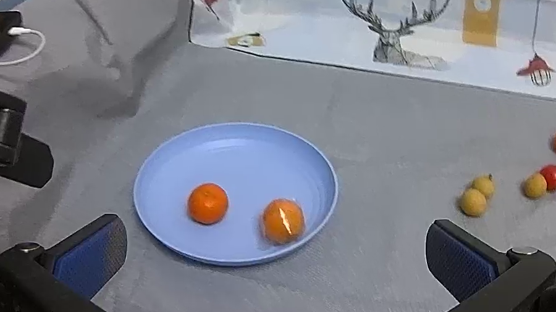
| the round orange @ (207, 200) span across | 0.04 m |
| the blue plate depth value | 0.49 m |
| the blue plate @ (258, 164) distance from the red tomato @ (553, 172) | 0.33 m |
